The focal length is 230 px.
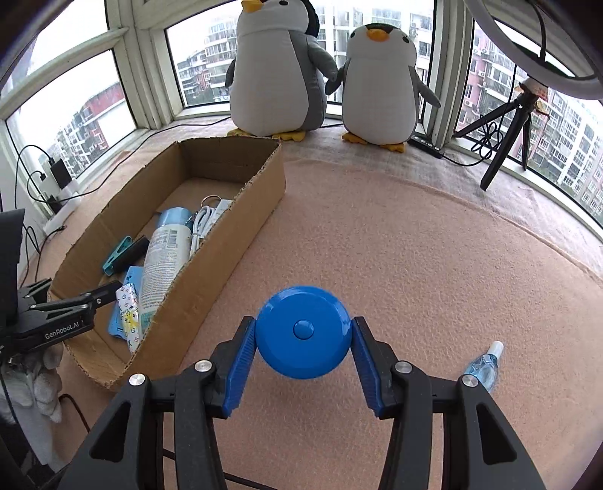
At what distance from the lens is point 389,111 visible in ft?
0.894

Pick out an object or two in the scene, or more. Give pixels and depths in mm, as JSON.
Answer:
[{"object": "round blue case", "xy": [303, 332], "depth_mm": 107}, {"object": "pink blanket", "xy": [415, 264], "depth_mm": 199}, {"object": "cardboard box", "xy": [226, 241], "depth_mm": 170}]

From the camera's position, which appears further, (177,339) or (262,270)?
(262,270)

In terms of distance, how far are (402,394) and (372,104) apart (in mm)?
354

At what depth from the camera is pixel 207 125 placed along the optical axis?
1.467 ft

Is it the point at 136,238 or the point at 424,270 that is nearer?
the point at 424,270

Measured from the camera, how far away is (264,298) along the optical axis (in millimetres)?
187

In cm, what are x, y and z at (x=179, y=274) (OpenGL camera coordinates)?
(-7.4, -0.8, -12.6)

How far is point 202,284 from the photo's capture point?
155mm

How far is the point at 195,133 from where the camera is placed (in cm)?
43.0

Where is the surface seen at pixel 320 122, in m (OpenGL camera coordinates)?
(0.030, 0.235, -0.343)

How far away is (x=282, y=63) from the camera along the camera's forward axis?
257mm

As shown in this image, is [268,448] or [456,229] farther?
[456,229]

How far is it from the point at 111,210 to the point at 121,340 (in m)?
0.146

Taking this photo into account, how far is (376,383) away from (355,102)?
0.360 m

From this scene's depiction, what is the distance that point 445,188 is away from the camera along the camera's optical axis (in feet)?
0.874

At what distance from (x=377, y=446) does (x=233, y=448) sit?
3.94 inches

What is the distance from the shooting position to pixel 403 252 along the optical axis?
20.7 centimetres
